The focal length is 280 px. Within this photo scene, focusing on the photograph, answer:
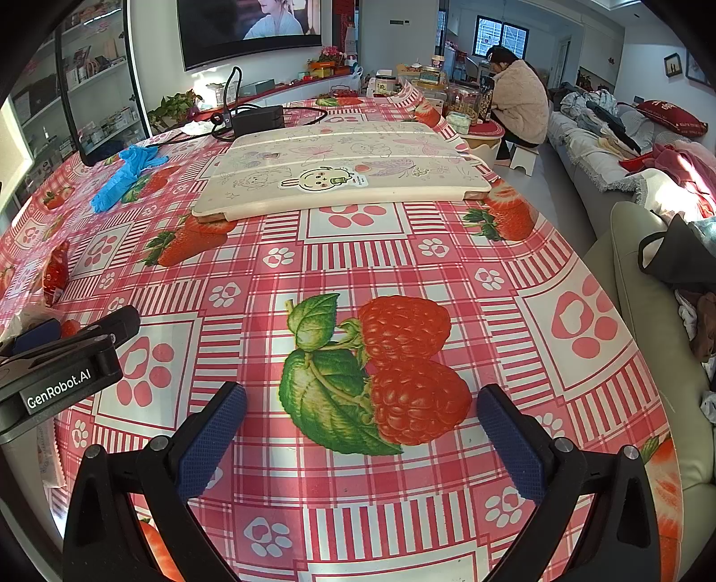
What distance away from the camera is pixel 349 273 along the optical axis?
0.15m

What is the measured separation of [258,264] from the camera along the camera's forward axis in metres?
0.16

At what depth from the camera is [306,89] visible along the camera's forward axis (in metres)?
2.08

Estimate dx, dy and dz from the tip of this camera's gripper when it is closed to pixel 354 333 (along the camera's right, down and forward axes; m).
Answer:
(-0.004, -0.024, 0.000)

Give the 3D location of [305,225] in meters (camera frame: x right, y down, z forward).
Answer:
(-0.038, -0.055, 0.179)

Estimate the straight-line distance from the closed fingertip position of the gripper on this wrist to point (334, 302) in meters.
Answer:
0.04

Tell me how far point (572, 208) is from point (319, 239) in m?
1.81

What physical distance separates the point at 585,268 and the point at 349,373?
0.457 feet

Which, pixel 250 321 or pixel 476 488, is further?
pixel 250 321

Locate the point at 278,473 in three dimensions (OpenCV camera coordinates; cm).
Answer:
(-3.3, 6.6, 9.1)

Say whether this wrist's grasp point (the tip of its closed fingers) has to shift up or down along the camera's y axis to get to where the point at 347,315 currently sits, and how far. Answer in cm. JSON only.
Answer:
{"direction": "up", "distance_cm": 3.2}

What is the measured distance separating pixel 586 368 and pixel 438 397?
81mm

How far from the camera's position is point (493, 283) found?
0.15 meters

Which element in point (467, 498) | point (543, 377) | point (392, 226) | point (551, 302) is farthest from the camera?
point (392, 226)

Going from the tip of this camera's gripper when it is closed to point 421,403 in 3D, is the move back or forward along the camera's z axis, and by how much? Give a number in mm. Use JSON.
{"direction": "back", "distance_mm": 19}

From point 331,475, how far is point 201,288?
124 mm

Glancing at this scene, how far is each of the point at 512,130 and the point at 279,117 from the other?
1.66 metres

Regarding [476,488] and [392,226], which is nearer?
[476,488]

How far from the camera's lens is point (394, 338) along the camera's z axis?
12.8 centimetres

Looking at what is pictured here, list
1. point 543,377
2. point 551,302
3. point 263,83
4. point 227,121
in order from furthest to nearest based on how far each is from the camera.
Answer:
point 263,83, point 227,121, point 551,302, point 543,377

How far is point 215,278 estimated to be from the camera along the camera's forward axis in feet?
0.49

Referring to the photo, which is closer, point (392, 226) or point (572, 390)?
point (572, 390)

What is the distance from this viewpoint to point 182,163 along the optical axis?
268mm

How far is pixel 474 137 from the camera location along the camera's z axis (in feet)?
3.06

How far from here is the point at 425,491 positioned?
88 millimetres

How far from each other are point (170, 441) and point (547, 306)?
7.23 inches

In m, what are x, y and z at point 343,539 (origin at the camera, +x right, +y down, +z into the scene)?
(-0.007, 0.088, 0.076)
